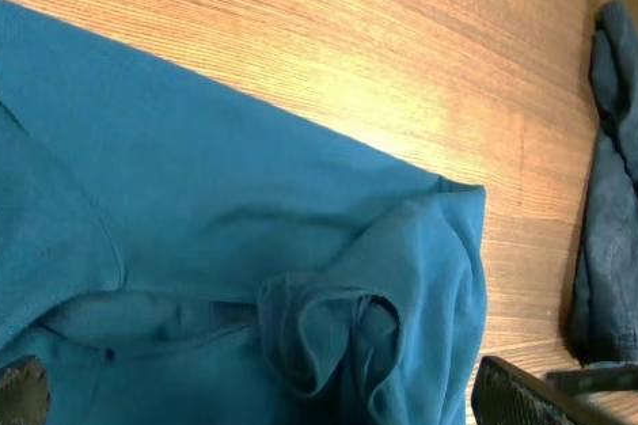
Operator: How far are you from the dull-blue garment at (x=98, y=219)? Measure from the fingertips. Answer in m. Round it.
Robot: 0.13
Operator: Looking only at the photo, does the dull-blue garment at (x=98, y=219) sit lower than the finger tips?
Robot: no
